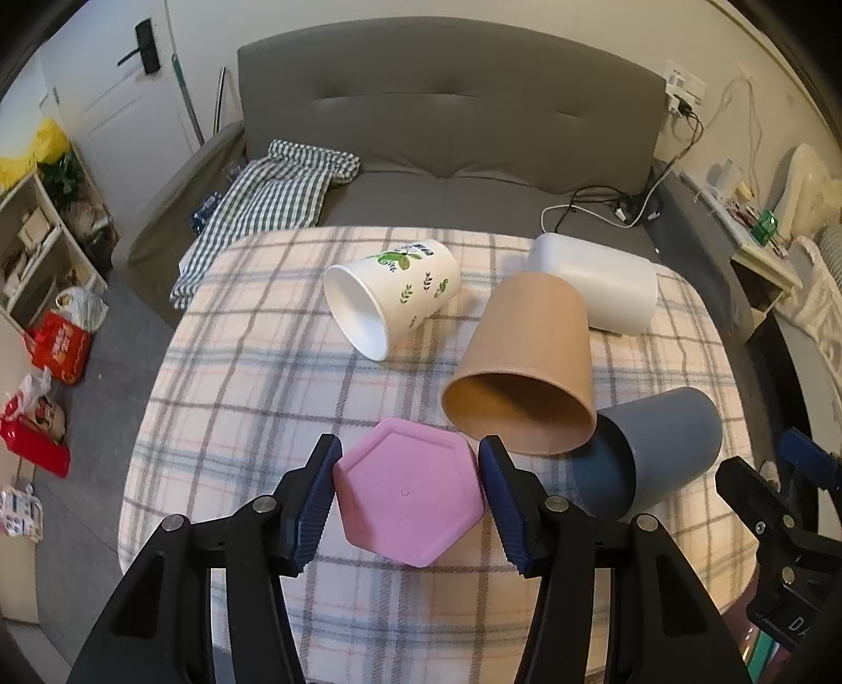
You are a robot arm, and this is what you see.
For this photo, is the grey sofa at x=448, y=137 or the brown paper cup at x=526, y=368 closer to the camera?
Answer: the brown paper cup
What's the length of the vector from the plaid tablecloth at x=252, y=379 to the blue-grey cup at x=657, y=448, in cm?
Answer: around 27.2 centimeters
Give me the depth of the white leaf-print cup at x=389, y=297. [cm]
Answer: around 19.0 centimeters
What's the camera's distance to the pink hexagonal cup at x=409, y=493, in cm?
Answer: around 9.6 centimeters
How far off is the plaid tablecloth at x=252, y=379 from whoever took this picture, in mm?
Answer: around 228 millimeters
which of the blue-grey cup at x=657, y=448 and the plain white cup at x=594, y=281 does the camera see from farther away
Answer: the plain white cup
